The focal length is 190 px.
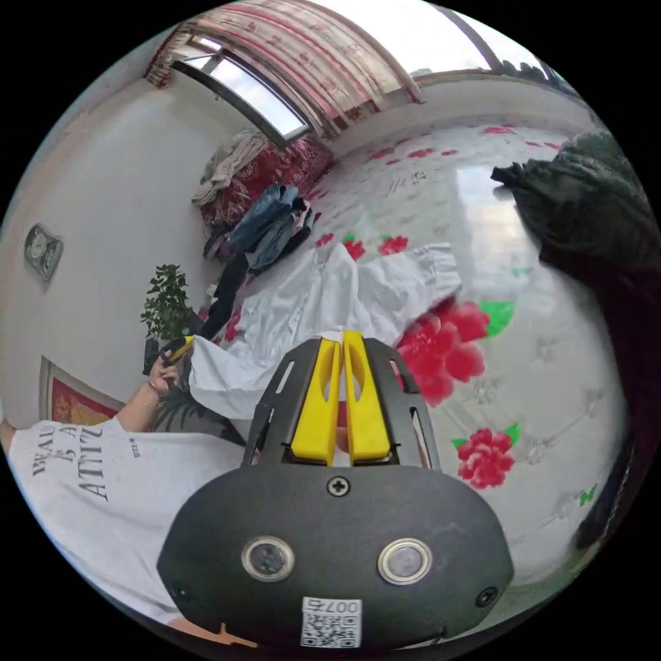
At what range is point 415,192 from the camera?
0.640m

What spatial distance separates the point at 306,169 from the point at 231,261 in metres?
1.203

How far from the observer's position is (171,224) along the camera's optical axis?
4.408 ft

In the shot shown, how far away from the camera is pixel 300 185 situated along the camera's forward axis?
1512 mm

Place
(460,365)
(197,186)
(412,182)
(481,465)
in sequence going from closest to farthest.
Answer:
1. (481,465)
2. (460,365)
3. (412,182)
4. (197,186)

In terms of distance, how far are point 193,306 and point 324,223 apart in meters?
1.588

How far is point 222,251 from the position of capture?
1574 mm

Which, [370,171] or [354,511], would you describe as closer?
[354,511]

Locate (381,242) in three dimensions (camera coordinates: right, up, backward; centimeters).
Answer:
(18.9, 33.2, -61.7)

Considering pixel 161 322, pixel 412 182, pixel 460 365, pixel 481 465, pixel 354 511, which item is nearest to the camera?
pixel 354 511

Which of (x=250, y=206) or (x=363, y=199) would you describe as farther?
(x=250, y=206)

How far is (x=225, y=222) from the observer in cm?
140.6

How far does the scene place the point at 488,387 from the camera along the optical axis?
0.869 ft

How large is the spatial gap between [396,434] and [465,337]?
0.367m

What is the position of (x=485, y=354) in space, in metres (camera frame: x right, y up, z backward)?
(0.293, -0.033, -0.291)

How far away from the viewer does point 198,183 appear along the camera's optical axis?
137.9 centimetres

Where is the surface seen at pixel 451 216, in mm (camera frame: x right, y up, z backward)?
(396, 385, -475)

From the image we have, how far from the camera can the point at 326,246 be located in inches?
32.90

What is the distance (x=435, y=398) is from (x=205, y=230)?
2.247 meters

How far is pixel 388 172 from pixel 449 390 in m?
1.240

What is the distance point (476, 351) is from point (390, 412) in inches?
13.73

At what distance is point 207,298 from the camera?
1791 mm

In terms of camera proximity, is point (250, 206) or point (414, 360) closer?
point (414, 360)
